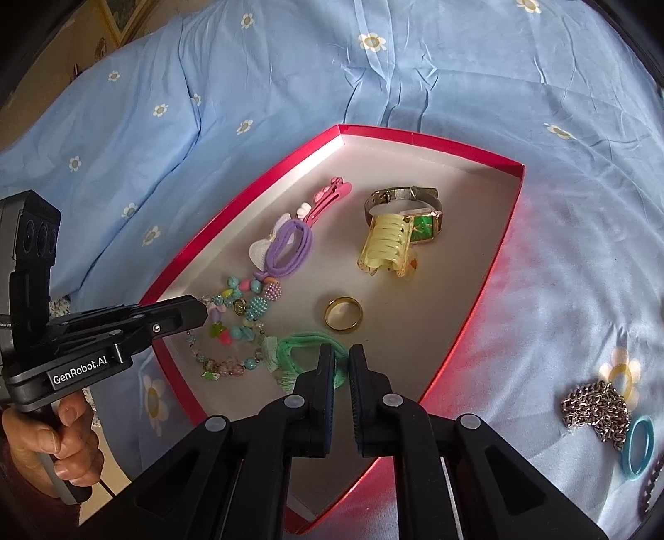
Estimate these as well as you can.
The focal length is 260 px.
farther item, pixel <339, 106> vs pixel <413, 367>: pixel <339, 106>
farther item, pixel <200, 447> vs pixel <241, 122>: pixel <241, 122>
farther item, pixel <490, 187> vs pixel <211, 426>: pixel <490, 187>
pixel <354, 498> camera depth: 8.8 cm
